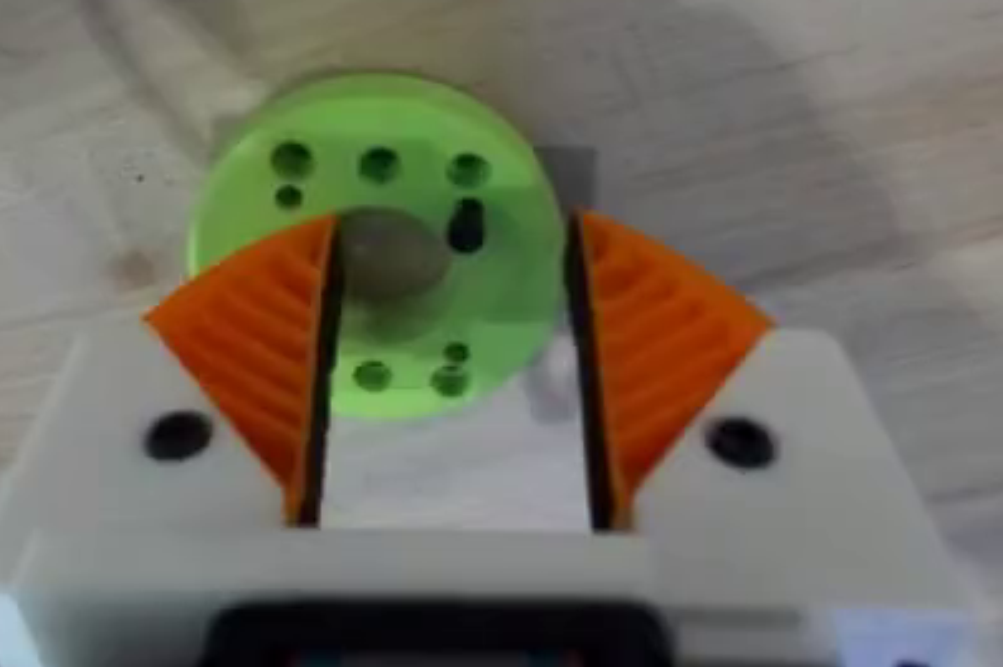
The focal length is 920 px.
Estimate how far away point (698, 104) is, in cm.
21.4
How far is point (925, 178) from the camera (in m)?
0.221
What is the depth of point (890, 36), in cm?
20.6
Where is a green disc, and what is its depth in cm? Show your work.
Pixel: (380, 150)
Endpoints: (261, 109), (522, 366)
Size in pixels = sqrt((522 - 261)^2 + (366 - 109)^2) = 366 px
True size ≈ 8.8 cm
Depth = focal length * true size / size in pixels = 920 * 8.8 / 366 = 22.1 cm
